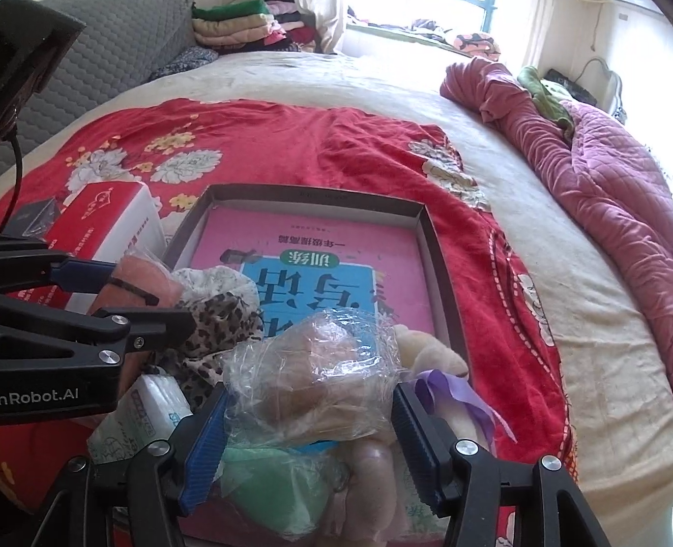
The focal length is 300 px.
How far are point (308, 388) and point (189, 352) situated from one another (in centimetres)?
8.1

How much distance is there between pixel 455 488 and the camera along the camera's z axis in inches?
2.27

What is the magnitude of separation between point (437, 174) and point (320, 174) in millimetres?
181

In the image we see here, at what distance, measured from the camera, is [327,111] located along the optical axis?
1.852 feet

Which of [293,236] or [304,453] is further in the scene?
[293,236]

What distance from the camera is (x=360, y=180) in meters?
0.373

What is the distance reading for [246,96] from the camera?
65.6 centimetres

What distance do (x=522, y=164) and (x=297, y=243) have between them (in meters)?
0.615

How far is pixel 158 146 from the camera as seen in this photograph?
43.3cm

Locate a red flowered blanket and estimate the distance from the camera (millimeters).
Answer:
(272,138), 457 millimeters

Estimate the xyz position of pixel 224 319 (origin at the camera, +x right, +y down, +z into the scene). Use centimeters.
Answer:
(-6.1, 2.4, 15.6)

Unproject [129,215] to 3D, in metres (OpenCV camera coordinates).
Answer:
(-0.152, -0.048, 0.185)

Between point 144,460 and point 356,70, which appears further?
point 356,70

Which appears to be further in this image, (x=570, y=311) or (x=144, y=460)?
(x=570, y=311)

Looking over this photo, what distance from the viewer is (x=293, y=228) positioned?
0.949 ft

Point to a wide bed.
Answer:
(371, 100)

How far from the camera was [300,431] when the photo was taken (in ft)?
0.317

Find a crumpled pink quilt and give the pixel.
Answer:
[617,193]

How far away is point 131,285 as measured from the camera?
0.428ft

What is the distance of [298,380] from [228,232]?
0.211m
